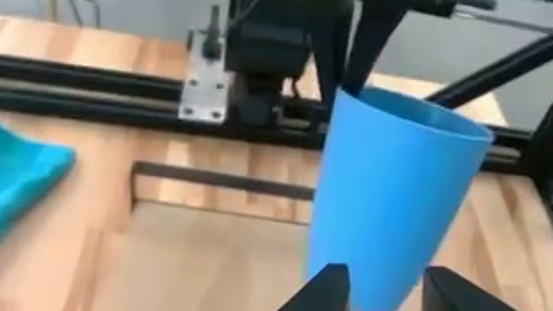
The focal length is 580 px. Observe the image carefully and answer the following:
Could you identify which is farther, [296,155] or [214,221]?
[296,155]

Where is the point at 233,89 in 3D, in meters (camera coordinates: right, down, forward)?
(-0.046, -0.073, 0.665)

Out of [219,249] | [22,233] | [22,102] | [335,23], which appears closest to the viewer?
[335,23]

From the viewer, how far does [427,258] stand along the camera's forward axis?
11.11 inches

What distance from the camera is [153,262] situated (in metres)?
0.359

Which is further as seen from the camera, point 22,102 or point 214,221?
point 22,102

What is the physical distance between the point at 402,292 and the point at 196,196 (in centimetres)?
34.5

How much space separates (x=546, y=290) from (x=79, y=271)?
0.461 meters

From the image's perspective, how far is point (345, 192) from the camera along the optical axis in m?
0.270

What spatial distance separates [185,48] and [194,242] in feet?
1.524

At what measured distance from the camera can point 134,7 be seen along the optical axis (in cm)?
234.8

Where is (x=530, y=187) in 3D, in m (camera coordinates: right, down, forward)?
(0.322, 0.040, 0.697)

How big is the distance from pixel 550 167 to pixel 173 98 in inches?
18.40

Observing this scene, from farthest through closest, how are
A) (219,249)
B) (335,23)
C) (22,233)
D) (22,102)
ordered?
1. (22,102)
2. (22,233)
3. (219,249)
4. (335,23)

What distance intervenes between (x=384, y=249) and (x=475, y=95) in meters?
0.434

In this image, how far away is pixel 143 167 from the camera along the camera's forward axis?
2.015 ft

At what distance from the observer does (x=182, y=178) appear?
2.014ft

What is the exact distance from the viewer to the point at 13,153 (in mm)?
586

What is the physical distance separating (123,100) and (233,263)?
375mm

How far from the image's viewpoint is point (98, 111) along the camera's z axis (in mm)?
657

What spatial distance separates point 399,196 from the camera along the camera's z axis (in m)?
0.257

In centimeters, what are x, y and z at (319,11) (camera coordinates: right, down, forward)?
(2.0, -6.4, 26.2)

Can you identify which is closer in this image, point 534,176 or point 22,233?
point 22,233
